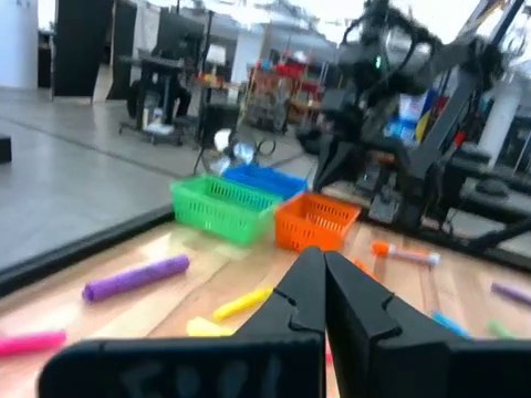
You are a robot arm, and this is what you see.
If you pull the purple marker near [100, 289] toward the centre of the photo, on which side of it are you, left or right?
right
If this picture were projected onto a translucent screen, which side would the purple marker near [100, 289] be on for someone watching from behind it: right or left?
right
